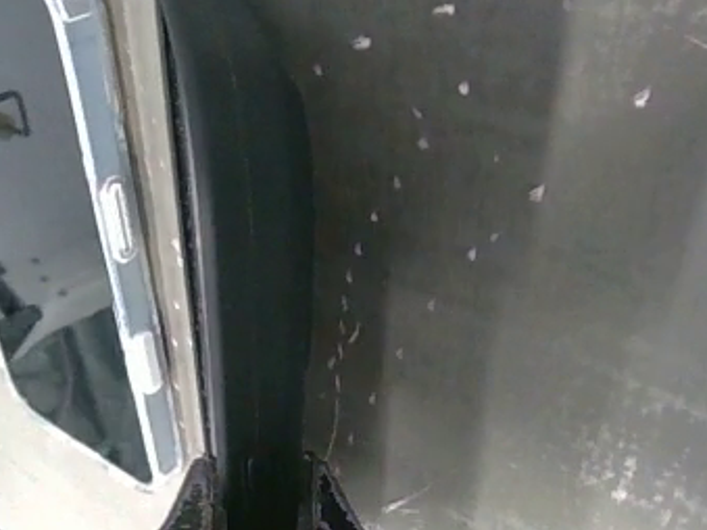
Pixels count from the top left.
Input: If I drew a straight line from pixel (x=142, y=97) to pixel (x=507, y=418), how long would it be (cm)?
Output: 9.7 centimetres
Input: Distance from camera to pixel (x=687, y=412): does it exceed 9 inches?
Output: No
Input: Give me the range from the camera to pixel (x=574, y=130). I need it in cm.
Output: 11.9 centimetres
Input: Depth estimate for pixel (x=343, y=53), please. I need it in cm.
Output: 13.6 centimetres
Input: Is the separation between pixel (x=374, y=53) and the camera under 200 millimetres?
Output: Yes
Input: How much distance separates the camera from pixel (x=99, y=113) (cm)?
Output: 16.8 centimetres
